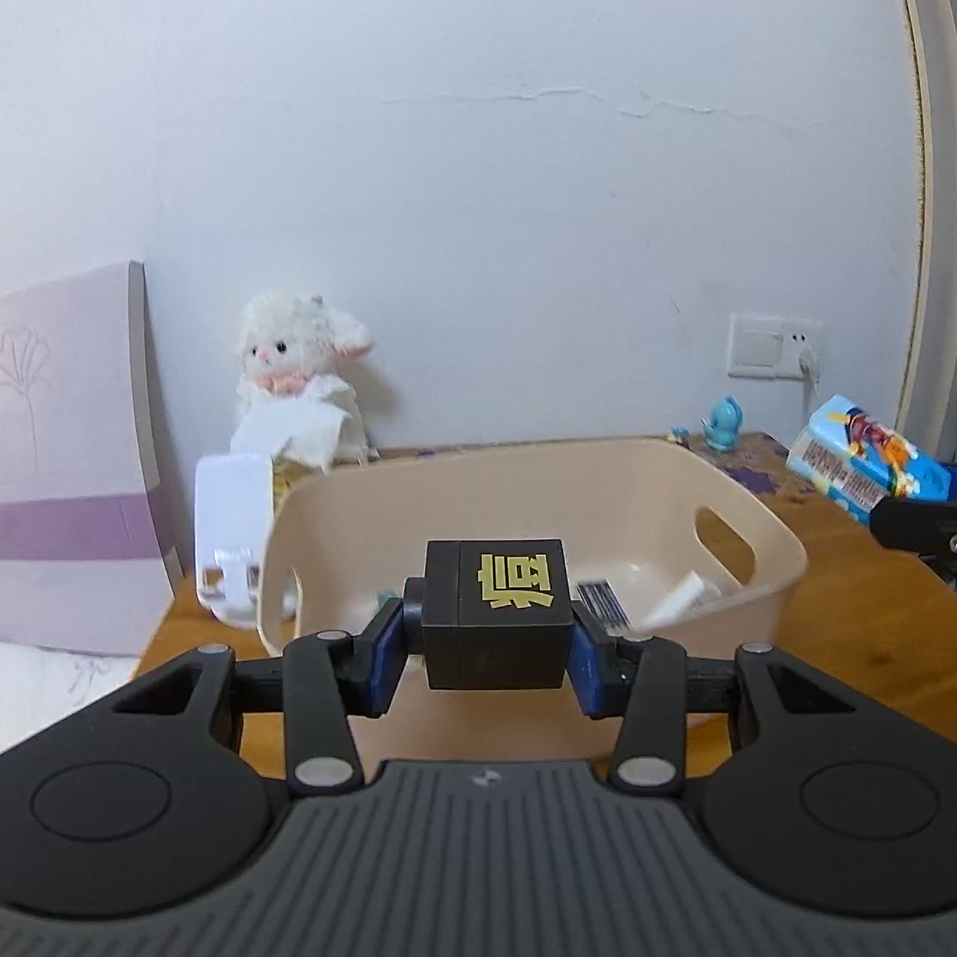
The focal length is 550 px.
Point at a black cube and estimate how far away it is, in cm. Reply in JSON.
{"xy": [497, 612], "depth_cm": 13.4}
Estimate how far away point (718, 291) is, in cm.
67.7
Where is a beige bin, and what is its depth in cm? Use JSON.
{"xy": [765, 529], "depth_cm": 31.7}
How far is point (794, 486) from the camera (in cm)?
60.8
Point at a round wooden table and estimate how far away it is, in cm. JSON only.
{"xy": [911, 647], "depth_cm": 34.0}
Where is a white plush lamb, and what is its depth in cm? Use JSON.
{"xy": [297, 368], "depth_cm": 56.0}
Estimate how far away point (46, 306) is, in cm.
53.5
